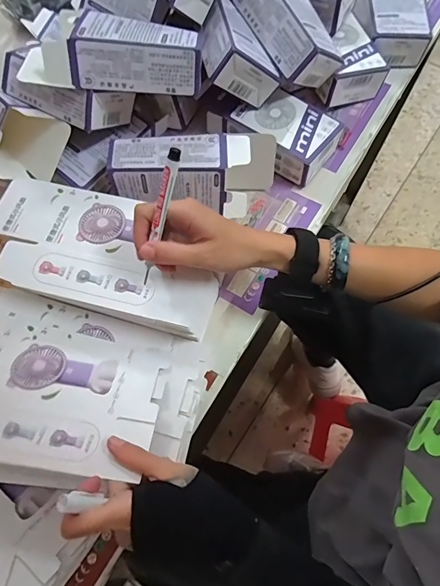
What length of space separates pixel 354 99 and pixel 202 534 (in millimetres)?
625

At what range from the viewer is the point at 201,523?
19.51 inches

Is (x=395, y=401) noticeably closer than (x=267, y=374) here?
Yes

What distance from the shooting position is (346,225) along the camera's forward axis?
4.017 feet

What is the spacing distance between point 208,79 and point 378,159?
3.487 feet

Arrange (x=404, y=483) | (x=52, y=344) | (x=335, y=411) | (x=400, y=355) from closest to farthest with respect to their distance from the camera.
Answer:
(x=404, y=483) < (x=52, y=344) < (x=400, y=355) < (x=335, y=411)

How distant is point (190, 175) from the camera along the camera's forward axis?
0.42 metres

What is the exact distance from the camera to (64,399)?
0.35 metres

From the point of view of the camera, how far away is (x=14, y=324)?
1.338 ft

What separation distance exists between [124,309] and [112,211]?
0.12 metres

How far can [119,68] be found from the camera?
0.39 m

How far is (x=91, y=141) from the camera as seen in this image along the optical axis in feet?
1.56

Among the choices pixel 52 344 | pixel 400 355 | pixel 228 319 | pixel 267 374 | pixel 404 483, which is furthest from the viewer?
pixel 267 374

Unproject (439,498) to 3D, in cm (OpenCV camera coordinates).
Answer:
(17.7, 16.6, 29.8)

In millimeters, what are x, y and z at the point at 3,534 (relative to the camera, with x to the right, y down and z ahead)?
(-196, 218, 334)

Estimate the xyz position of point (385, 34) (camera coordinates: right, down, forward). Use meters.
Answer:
(0.224, -0.350, 0.501)

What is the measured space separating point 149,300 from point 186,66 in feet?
0.82

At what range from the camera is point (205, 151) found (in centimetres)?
42.0

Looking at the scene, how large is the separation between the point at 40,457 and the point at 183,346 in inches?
6.60

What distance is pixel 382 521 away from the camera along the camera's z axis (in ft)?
1.40

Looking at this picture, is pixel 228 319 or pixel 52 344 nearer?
pixel 52 344

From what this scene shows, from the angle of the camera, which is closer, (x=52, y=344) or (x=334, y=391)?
(x=52, y=344)

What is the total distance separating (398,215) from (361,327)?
2.822 ft
